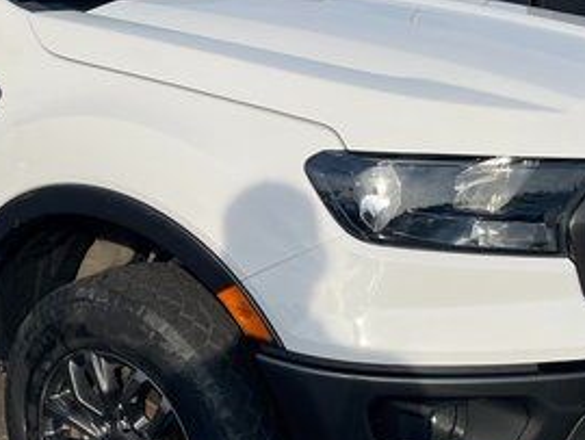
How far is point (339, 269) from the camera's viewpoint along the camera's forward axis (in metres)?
2.29

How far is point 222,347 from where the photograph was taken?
243 cm

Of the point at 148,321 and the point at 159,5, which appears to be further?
the point at 159,5

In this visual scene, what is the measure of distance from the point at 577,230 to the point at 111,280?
0.98 meters

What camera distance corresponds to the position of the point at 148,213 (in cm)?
248

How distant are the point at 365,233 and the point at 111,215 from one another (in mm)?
586

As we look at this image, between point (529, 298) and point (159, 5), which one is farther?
point (159, 5)

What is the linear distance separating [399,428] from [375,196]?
0.46 m

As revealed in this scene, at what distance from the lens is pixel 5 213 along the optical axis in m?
2.76

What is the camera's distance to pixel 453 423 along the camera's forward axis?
2.36m

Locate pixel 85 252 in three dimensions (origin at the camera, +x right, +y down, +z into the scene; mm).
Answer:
(-521, 82, 2973)

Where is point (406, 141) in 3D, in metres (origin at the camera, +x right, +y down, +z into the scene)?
(0.21, -0.15, 2.29)

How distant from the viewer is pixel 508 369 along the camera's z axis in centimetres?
230

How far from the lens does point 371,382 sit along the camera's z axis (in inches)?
89.8

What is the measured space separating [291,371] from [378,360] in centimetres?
17

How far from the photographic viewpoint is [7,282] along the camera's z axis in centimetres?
299

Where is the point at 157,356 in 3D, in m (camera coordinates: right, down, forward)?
(-0.28, 0.28, 2.47)

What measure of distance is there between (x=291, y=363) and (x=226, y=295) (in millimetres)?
207

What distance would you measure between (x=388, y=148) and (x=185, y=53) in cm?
53

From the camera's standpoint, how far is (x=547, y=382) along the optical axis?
2.31 m
